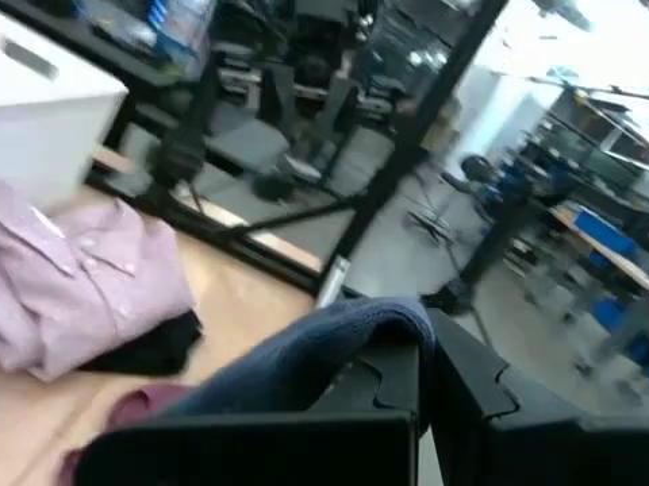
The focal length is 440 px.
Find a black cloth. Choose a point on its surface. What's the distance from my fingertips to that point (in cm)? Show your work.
Where the fingertips would meet: at (417, 323), depth ≈ 11.0 cm
Black cloth: at (152, 357), depth ≈ 53.8 cm
Ahead = object depth - fingertip depth = 53.8 - 11.0 = 42.8 cm
Right of the fingertips ≈ -28.8 cm
Down from the fingertips ≈ 11.7 cm
Straight-line distance = √(ahead² + right² + down²) = √(42.8² + (-28.8)² + 11.7²) = 52.9 cm
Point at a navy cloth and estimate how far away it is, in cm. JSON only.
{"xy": [275, 380], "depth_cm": 9.2}
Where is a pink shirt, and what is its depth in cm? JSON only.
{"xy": [65, 284], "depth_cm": 47.9}
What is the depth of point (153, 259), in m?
0.603
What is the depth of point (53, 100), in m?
0.512
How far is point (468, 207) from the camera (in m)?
5.847
